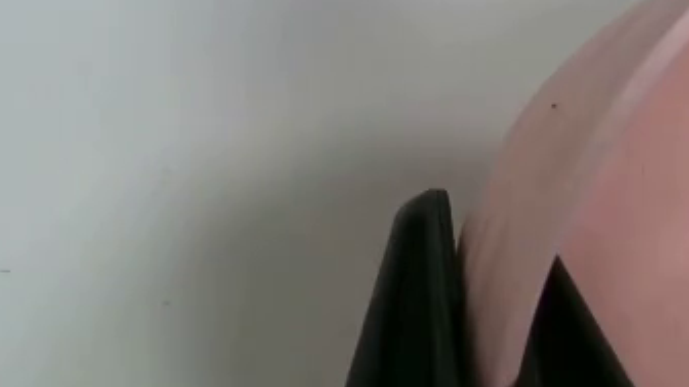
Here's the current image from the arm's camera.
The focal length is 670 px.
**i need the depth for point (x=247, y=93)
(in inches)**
8.0 inches.

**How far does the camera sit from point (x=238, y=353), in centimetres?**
18.4 centimetres.

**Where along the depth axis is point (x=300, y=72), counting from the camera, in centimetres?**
20.6 centimetres.

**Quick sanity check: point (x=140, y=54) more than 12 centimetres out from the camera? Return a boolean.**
True

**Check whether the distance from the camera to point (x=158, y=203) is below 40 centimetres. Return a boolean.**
True

